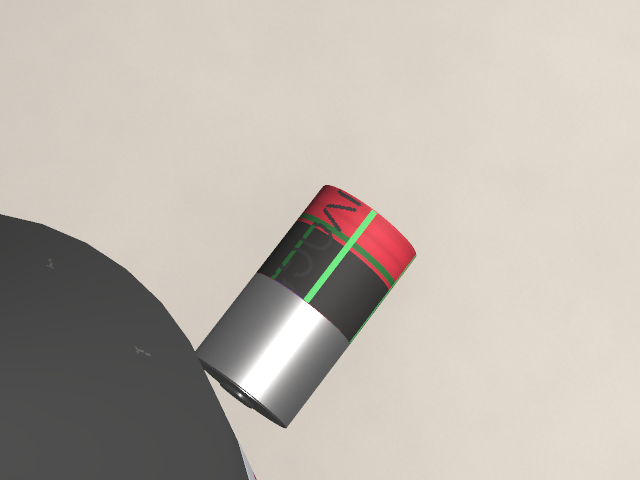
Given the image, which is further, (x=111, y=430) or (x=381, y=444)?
(x=381, y=444)

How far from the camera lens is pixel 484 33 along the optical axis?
531mm

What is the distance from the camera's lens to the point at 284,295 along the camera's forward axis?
1.577 feet

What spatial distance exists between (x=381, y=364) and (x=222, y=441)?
24.0 centimetres

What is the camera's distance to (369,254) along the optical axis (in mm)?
484

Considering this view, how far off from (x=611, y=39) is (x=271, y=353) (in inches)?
5.70

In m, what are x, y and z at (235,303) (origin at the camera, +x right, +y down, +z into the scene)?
(-0.023, 0.017, 0.489)

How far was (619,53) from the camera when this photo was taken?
0.529 metres

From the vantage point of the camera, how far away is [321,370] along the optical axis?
486 mm

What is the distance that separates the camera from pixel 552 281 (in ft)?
1.686

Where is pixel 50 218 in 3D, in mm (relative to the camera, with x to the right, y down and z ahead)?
(-79, -6, 519)

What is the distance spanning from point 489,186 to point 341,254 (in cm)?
6.1

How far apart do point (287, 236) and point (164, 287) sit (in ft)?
0.145

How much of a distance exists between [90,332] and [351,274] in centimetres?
23.2

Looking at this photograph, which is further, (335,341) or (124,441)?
(335,341)

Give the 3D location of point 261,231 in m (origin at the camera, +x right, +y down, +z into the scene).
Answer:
(-0.017, -0.002, 0.518)

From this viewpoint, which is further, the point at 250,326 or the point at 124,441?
the point at 250,326

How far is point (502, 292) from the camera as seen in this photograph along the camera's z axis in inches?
20.21

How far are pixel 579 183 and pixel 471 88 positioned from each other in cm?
4.3

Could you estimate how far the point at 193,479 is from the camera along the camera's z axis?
0.261m

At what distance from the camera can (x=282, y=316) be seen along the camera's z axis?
0.479 metres
